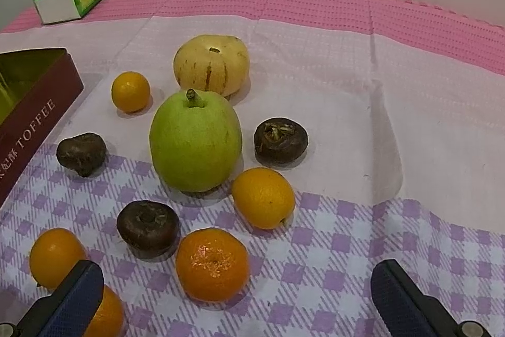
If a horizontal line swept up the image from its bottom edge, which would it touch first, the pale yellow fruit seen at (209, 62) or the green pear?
the green pear
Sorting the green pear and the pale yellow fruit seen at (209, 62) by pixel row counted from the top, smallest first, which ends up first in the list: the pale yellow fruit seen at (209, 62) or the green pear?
the pale yellow fruit
